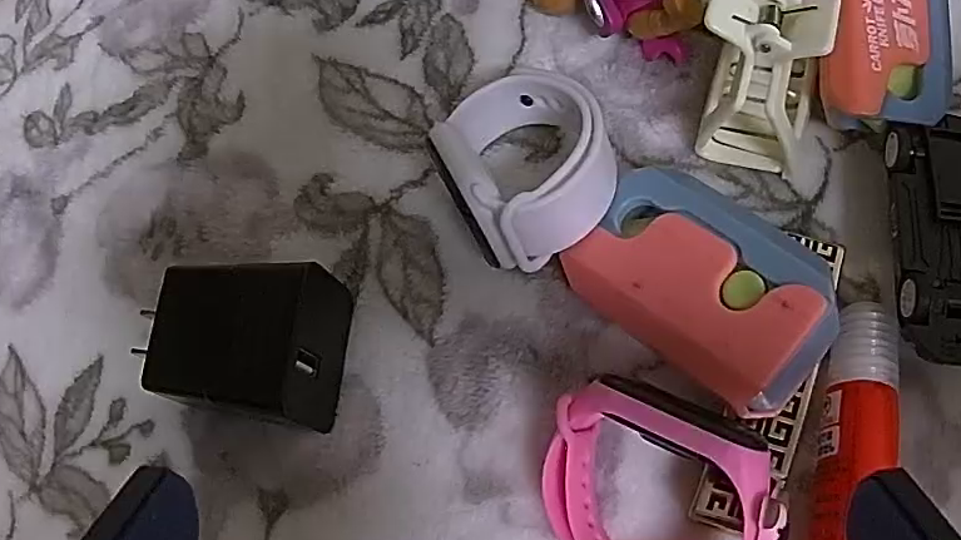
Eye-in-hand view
1. I need the image direction: is the black charger block at [252, 341] up or down from the white watch at [530, 227] in this shot?
[A] up
[B] down
B
2. The pink watch at [655, 414] won't move. To reach it, does the white watch at [530, 227] go up or down in the image?
[A] up
[B] down
B
3. Is the white watch at [530, 227] narrow enough to fit between the fingers when they open to 2 centimetres?
[A] No
[B] Yes
A
4. With respect to the pink watch at [655, 414], is the black charger block at [252, 341] on the right or the left as seen in the photo?
[A] right
[B] left
B
5. With the black charger block at [252, 341] as reference, choose right or left: where is the white watch at [530, 227] in the image?
[A] left
[B] right
B
